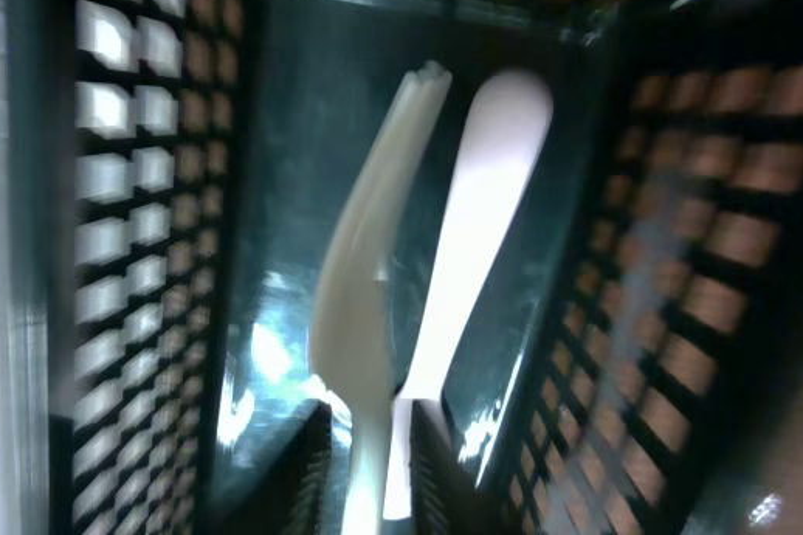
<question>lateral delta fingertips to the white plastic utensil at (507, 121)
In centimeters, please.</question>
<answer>Something like 4.0 centimeters to the right.</answer>
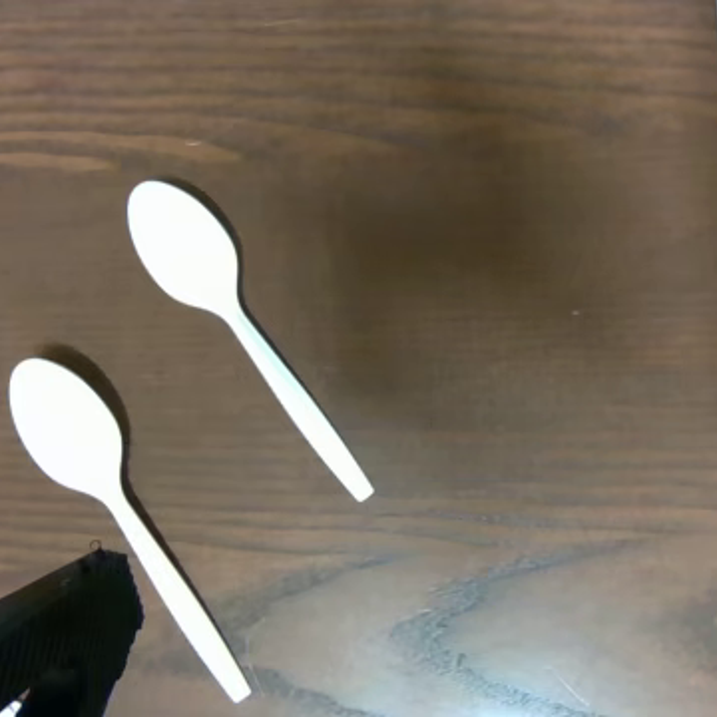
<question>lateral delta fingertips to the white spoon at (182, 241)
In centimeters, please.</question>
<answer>Something like 11.2 centimeters to the left.</answer>
